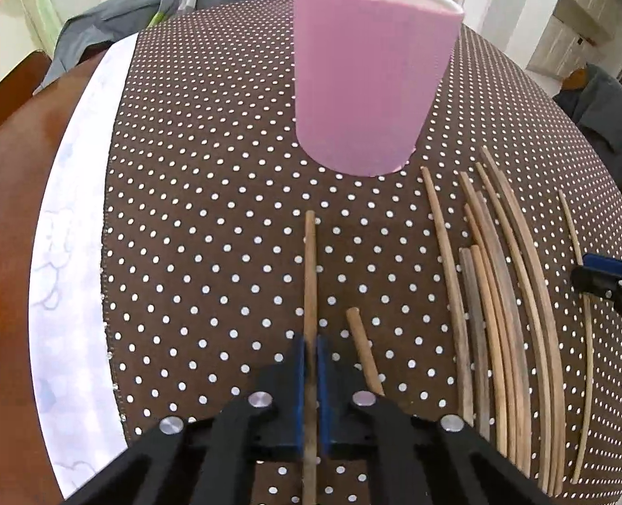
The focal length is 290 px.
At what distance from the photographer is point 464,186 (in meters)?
0.170

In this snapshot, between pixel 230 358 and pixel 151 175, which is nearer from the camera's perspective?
pixel 230 358

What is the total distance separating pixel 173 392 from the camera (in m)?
0.114

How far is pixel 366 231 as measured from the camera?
0.503 ft

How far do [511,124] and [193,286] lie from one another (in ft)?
1.047

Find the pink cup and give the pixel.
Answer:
(369, 77)

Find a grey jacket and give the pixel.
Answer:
[119,22]

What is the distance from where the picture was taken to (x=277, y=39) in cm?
25.9

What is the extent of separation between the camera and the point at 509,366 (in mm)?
119

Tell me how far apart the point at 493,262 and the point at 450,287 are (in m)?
0.035

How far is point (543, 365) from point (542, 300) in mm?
43

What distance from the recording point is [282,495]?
3.75 inches

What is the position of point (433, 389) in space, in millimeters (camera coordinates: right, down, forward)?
(61, 66, 119)

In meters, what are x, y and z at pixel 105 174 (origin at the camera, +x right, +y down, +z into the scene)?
(-0.156, -0.063, 0.171)

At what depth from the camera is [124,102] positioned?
0.696ft

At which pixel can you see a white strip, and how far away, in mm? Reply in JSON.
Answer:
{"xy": [68, 249], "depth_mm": 141}

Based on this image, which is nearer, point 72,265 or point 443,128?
point 72,265

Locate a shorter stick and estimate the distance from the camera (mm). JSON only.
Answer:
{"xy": [362, 346], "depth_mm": 125}

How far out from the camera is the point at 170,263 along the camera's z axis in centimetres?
14.2

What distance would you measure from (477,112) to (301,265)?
231 mm

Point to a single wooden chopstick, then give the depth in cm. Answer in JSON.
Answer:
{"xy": [310, 258], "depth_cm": 14.1}
